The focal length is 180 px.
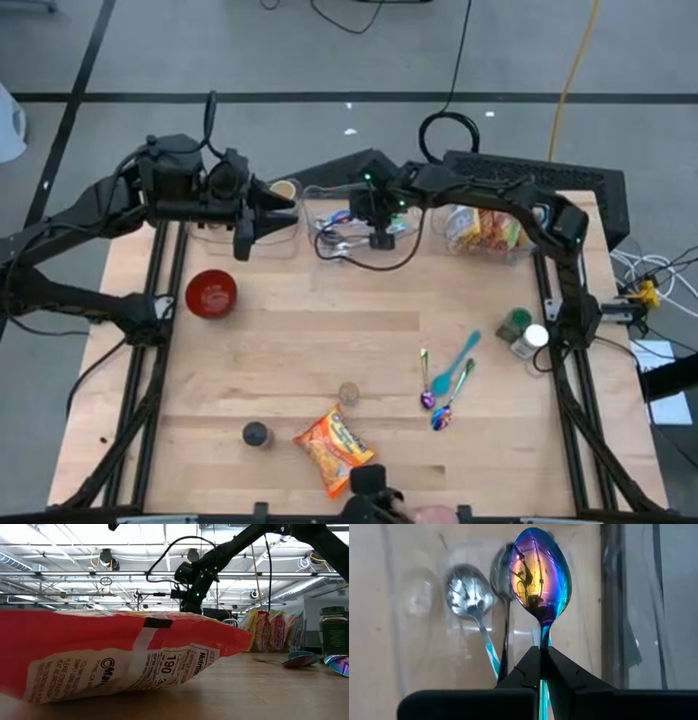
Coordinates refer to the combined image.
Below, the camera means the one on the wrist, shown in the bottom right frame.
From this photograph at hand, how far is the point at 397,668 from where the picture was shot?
0.503ft

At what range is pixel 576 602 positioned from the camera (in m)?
0.202

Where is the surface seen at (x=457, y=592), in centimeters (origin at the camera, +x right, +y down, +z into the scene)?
(-6.2, -2.8, 16.3)

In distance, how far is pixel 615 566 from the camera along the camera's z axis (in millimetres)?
208

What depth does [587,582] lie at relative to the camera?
0.687ft

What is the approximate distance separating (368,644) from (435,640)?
0.053m

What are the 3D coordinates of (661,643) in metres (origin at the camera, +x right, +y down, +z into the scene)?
(0.180, 0.027, 0.228)

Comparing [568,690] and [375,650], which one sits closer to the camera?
[568,690]

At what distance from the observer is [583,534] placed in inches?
8.46

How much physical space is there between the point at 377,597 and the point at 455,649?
0.273 feet

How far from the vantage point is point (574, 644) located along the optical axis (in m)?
0.195

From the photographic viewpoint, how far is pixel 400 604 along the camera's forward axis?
160mm

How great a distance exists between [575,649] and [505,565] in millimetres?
118

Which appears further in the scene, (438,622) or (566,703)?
(438,622)

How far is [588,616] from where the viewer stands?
20.4 cm

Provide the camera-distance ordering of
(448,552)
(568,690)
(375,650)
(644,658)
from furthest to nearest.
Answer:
(644,658), (448,552), (375,650), (568,690)

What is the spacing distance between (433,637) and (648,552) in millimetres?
283
